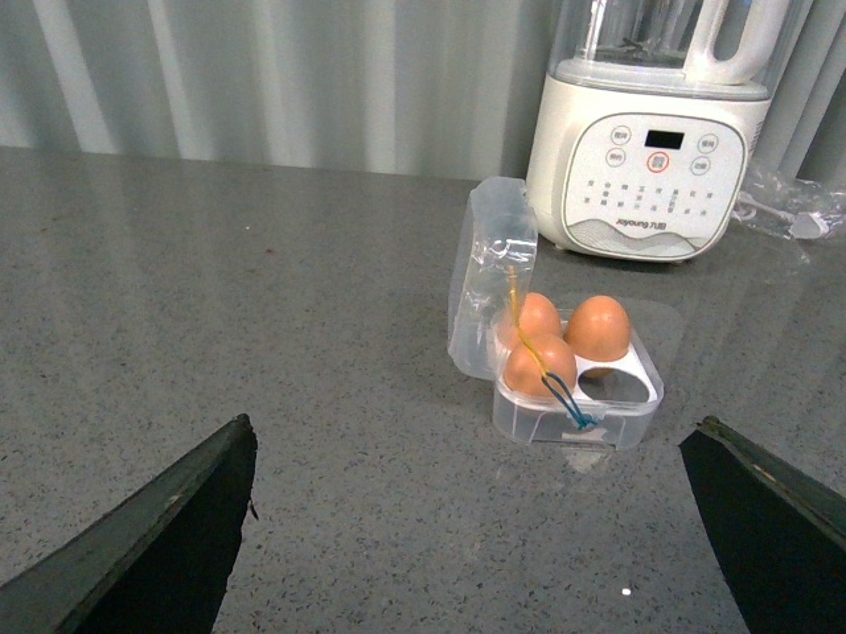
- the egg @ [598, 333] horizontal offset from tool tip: right by 10.4cm
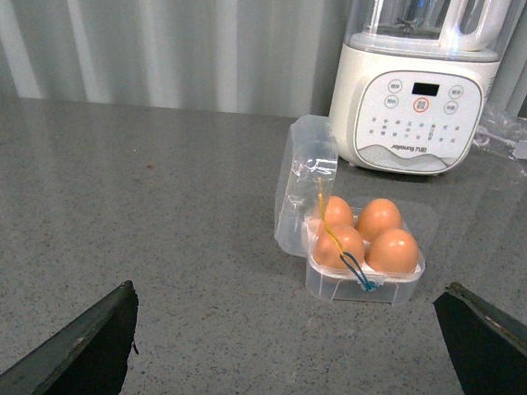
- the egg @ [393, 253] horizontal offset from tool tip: right by 10.5cm
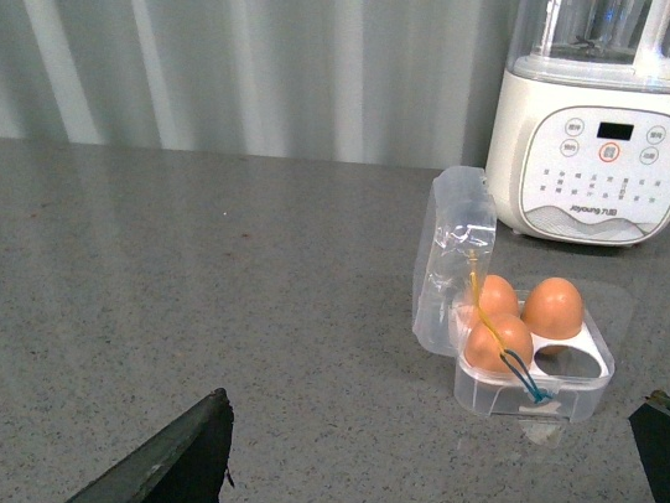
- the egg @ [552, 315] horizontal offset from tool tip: right by 10.4cm
